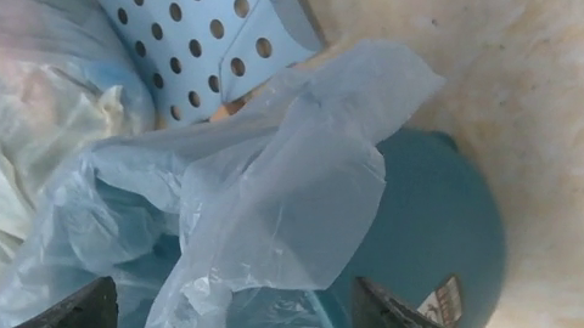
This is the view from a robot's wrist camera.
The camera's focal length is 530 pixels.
> Would a gripper starting at the right edge of the image have more or less risk of hitting the dark teal trash bin at pixel column 434, row 237 than one at the left edge?
A: more
B: less
A: more
> If this photo were printed and then turned round through a half circle, which side would the dark teal trash bin at pixel column 434, row 237 be on, left or right?
A: right
B: left
B: left
